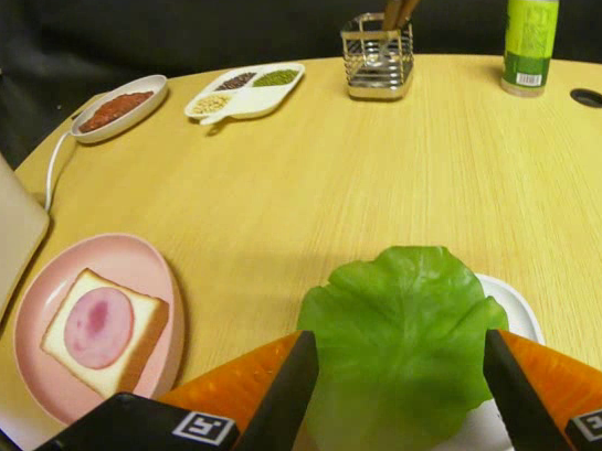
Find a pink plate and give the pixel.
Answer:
(136,255)

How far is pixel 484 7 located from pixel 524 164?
1.319 feet

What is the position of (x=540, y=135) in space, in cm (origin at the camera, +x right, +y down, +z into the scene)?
(23.5, -10.3, 29.3)

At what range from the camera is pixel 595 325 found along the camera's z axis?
162 millimetres

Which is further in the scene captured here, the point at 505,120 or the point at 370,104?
the point at 370,104

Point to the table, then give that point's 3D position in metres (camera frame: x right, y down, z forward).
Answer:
[461, 168], at (0.138, -0.057, 0.288)

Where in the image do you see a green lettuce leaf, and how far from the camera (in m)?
(397,366), 0.146 m

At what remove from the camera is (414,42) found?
20.62 inches

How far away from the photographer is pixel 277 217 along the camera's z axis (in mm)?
301

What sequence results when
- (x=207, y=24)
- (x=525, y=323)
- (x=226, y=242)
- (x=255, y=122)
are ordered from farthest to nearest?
(x=207, y=24) > (x=255, y=122) > (x=226, y=242) > (x=525, y=323)

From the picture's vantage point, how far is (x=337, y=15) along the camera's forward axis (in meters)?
0.518

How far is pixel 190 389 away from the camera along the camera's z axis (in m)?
0.106

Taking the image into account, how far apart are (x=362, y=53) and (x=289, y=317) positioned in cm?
32.9

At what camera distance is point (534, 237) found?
0.724 ft

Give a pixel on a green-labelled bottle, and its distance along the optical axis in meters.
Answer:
(530, 25), 0.270 meters

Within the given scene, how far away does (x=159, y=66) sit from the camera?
67.9 centimetres

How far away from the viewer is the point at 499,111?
335mm

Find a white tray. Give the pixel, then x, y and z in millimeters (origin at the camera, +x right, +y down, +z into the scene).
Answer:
(520, 314), at (118, 61, 170)

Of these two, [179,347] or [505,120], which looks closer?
[179,347]

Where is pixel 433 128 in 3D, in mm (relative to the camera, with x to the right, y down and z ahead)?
(132, -114, 338)

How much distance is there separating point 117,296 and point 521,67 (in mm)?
476

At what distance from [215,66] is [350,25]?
0.363 meters
